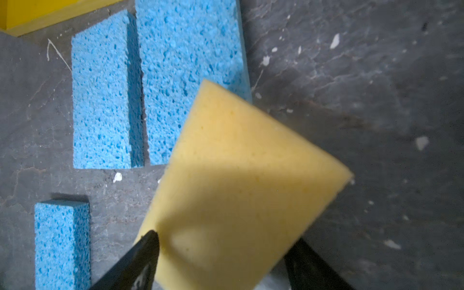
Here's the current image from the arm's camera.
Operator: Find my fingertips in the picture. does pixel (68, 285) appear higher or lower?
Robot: Pixel (68, 285) is lower in the picture.
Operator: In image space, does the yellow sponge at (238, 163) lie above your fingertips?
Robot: Yes.
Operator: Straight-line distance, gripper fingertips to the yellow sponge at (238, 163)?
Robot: Around 49 millimeters, I'd say.
